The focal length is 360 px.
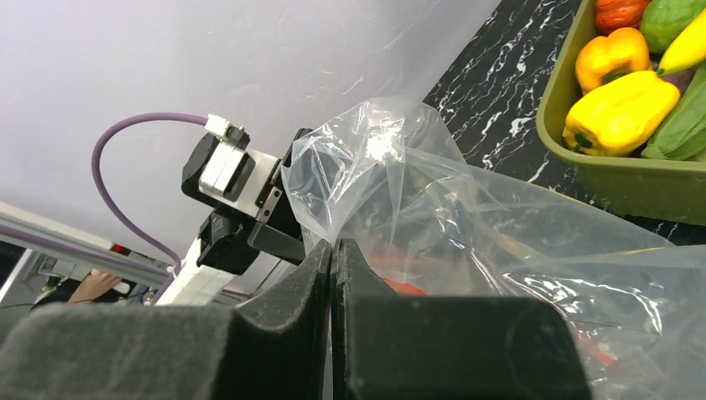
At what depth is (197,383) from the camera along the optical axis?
3.1cm

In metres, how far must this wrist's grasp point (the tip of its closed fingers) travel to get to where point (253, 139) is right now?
0.622

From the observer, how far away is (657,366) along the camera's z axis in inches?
11.27

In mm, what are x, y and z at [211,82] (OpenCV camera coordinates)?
(-253, -216, 642)

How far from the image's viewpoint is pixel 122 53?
0.565 meters

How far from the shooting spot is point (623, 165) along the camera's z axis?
1.065ft

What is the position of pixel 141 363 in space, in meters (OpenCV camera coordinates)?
(-0.018, 0.014, 0.031)

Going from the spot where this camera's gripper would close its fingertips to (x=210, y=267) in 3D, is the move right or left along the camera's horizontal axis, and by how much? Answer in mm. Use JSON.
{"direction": "left", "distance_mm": 164}

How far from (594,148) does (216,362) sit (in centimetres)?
43.2

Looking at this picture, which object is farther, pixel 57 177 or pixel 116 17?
pixel 57 177

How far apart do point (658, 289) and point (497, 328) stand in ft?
1.270

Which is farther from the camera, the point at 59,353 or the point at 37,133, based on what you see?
the point at 37,133

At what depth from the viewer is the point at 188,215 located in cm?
73.3

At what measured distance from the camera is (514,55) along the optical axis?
27.86 inches

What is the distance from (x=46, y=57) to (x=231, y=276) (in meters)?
0.436

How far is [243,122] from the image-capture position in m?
0.698

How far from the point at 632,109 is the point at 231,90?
599 millimetres

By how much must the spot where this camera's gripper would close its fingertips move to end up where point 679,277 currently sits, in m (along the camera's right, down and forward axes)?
(0.298, 0.048, 0.168)

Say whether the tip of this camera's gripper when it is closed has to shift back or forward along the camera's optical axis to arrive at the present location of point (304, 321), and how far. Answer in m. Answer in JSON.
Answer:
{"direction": "back", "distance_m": 0.077}

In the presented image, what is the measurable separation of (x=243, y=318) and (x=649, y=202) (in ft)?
1.535

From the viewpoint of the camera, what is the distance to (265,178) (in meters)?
0.333

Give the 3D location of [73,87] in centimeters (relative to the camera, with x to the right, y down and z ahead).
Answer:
(-43.6, -18.2, 55.6)

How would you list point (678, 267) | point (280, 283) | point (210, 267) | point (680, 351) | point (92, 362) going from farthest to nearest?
1. point (210, 267)
2. point (678, 267)
3. point (680, 351)
4. point (280, 283)
5. point (92, 362)

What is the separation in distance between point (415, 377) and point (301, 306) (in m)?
0.050

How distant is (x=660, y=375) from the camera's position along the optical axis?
28.3 cm

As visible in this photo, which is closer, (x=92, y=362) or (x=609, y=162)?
(x=92, y=362)

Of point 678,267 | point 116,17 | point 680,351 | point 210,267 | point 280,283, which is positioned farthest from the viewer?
point 116,17
